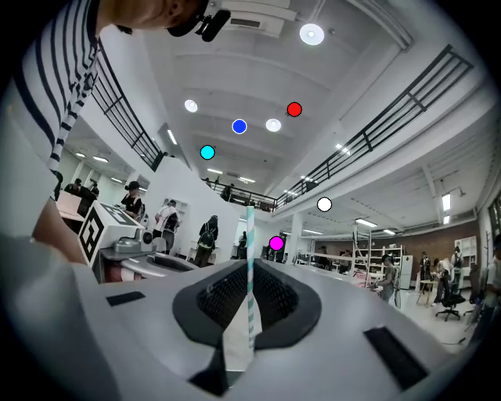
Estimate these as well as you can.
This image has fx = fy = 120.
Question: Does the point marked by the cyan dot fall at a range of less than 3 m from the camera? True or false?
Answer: False.

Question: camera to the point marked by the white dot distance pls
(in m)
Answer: 2.60 m or so.

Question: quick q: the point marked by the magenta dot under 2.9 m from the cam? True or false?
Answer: False.

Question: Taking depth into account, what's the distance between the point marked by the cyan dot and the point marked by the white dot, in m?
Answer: Somewhere around 7.40 m.

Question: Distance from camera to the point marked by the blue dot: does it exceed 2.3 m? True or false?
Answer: True.

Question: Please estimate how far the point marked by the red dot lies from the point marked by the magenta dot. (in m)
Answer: It's about 6.65 m.

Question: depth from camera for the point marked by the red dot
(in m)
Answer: 3.73 m from the camera.

